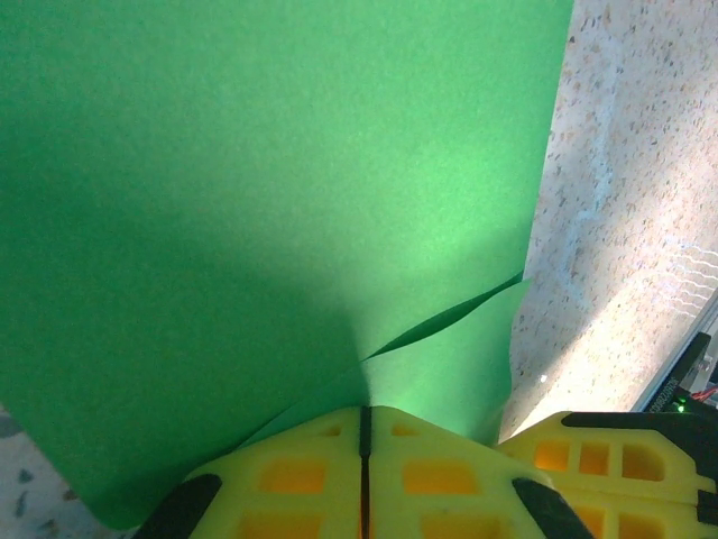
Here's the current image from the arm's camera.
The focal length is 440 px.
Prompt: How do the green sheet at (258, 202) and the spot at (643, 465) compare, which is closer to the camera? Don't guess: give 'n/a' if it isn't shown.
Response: the green sheet at (258, 202)

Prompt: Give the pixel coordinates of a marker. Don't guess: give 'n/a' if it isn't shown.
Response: n/a

